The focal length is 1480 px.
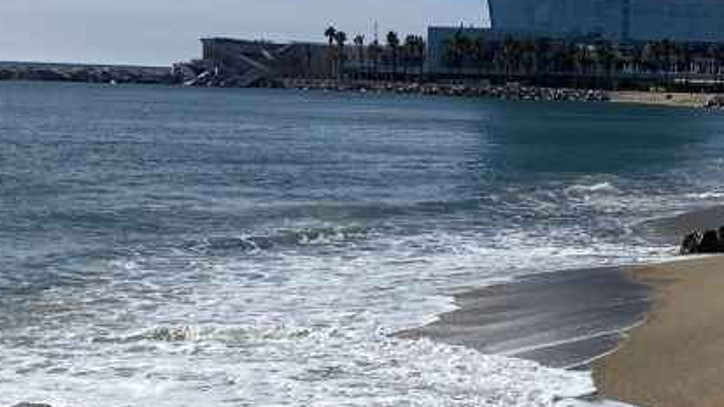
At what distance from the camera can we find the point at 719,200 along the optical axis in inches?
1316

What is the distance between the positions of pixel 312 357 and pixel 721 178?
100 feet

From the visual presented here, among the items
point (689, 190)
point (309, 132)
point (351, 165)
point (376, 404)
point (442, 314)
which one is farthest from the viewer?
point (309, 132)

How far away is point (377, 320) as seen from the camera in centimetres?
1617

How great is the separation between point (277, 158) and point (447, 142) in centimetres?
1693

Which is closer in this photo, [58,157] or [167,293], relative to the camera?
[167,293]

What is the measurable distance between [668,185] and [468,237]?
1534cm

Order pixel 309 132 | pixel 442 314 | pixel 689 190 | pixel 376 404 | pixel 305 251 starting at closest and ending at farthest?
pixel 376 404 < pixel 442 314 < pixel 305 251 < pixel 689 190 < pixel 309 132

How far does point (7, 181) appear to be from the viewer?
39.2 metres

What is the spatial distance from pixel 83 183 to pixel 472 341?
2590 centimetres

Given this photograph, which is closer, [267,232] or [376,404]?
[376,404]

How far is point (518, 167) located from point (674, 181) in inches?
317

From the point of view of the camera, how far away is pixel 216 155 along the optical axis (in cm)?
5389

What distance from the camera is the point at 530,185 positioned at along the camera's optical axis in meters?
39.8

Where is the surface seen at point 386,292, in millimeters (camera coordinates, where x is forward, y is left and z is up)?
(18560, -314, -1093)

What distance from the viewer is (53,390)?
12553 mm

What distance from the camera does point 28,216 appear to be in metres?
29.9

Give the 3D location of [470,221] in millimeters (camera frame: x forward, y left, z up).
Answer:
(28880, -2114, -361)

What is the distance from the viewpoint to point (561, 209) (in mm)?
31594

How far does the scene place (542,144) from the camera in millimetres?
65662

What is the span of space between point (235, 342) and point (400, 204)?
60.7ft

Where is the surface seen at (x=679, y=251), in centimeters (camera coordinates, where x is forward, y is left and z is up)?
(2225, -481, -75)

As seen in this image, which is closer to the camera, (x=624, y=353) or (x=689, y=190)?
(x=624, y=353)
